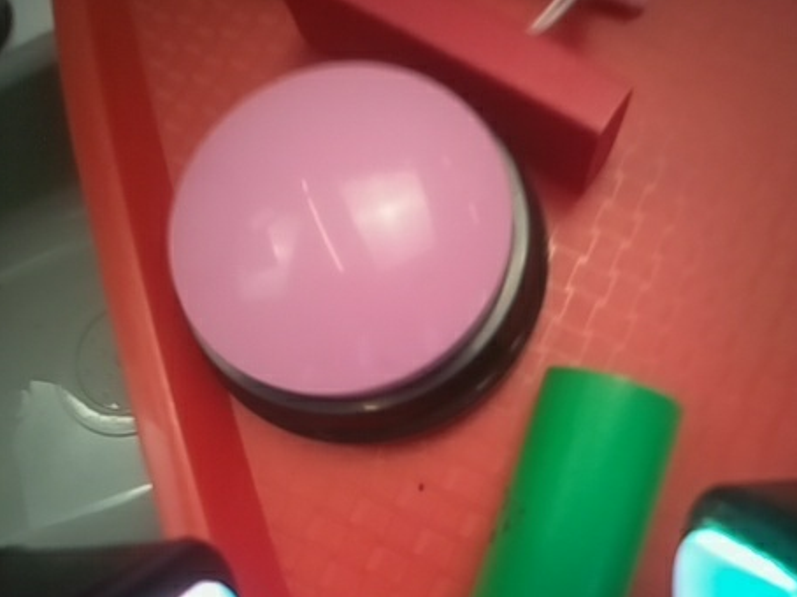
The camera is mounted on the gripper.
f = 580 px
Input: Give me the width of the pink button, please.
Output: about 0.069 m
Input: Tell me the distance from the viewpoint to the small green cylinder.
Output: about 0.109 m
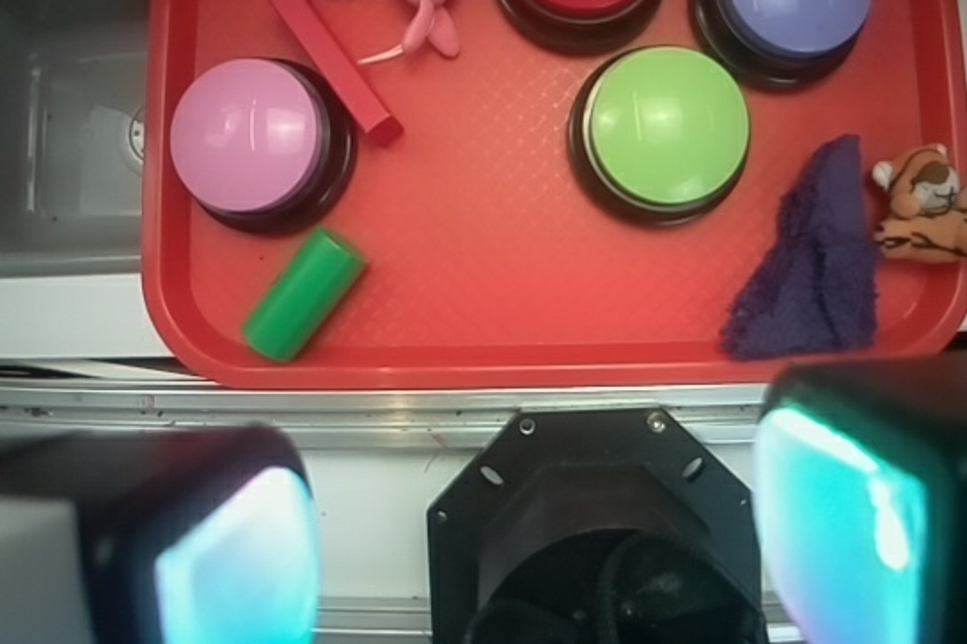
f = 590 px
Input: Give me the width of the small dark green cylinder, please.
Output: about 0.028 m
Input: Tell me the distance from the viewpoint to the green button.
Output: about 0.263 m
